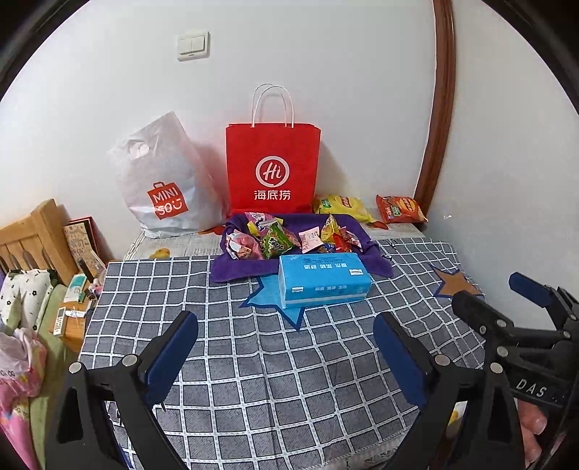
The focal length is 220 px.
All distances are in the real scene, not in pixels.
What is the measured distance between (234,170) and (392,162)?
0.534 metres

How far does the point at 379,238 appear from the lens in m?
0.597

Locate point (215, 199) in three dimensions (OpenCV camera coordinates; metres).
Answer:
(-0.186, -0.138, 0.559)

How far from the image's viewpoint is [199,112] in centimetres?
48.8

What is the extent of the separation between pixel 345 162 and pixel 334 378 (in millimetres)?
610

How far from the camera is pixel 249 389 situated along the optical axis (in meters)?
0.253

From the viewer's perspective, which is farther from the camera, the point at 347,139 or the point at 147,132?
the point at 347,139

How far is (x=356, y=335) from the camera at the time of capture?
33.8cm

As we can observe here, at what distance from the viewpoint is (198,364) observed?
10.79 inches

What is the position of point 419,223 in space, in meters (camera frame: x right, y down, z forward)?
(0.549, -0.114, 0.791)

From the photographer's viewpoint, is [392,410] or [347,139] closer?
[392,410]

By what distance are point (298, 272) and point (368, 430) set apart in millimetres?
276

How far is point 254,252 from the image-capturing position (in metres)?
0.435

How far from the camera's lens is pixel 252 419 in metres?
0.221

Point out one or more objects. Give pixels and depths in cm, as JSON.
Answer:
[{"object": "purple towel", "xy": [238, 269], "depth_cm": 41.4}, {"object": "checked cloth", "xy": [253, 379], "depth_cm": 26.4}, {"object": "red paper bag", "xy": [273, 167], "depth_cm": 52.8}]

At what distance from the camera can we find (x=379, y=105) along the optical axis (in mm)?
538

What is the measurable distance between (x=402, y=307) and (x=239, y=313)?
309 millimetres

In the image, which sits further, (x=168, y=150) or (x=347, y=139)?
(x=347, y=139)
